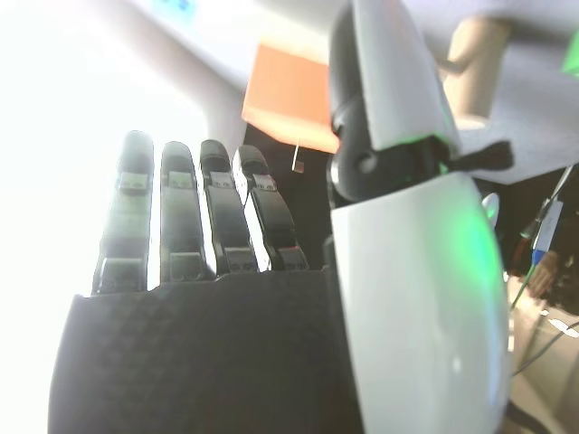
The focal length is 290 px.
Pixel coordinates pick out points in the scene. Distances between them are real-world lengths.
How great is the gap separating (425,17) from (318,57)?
0.294 ft

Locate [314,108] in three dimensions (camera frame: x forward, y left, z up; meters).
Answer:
(0.257, -0.021, 0.111)

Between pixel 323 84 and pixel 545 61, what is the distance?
182 mm

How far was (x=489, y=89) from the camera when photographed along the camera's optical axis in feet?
0.688

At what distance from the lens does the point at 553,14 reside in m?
0.174

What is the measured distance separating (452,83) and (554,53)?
84mm

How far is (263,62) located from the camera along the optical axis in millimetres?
267

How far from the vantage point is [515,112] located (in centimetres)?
31.5

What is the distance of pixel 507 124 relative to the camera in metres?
0.350

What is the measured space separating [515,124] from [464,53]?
0.662 ft

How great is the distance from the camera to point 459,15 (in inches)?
7.97

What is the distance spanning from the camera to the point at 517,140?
0.389 m

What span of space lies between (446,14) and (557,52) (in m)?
0.092

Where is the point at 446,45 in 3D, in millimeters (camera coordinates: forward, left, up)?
(240, -135, 163)

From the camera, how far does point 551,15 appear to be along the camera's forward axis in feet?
0.575

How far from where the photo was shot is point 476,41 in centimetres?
20.6

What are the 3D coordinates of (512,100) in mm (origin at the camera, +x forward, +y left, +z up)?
(293, -236, 141)
